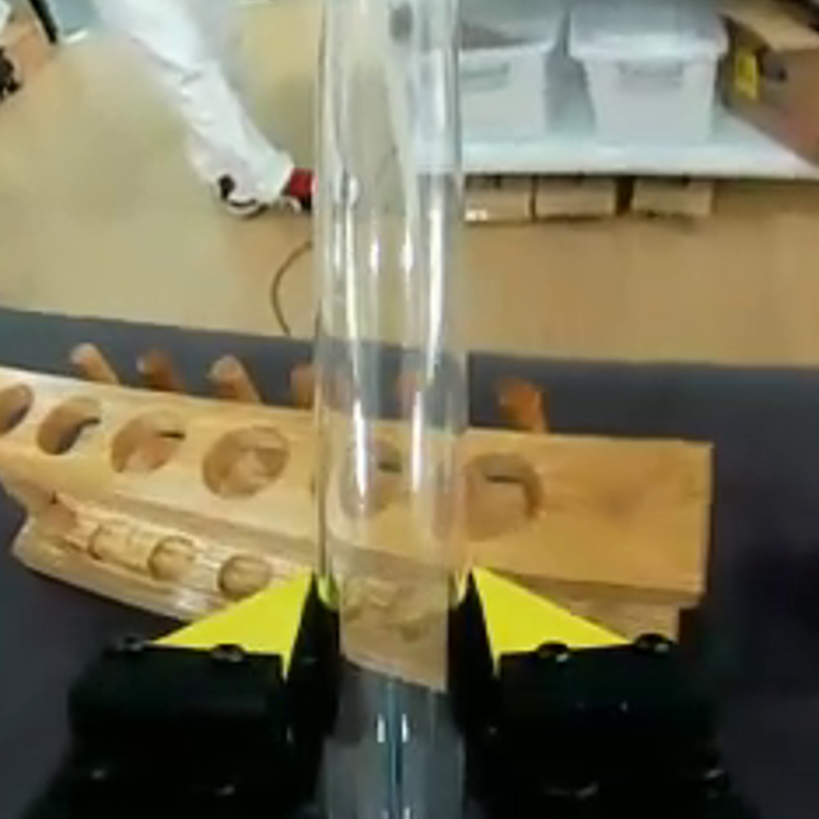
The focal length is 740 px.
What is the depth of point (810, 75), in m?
1.17
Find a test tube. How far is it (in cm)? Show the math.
Location: (393, 530)
Opposite edges: (320, 483), (460, 483)
Span in pixels = 460 - 320 = 140 px
Real span ≈ 2.0 cm
Depth = focal length · real span / span in pixels = 740 · 2.0 / 140 = 10.6 cm
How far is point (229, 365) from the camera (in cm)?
21.1
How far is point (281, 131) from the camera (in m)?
2.23
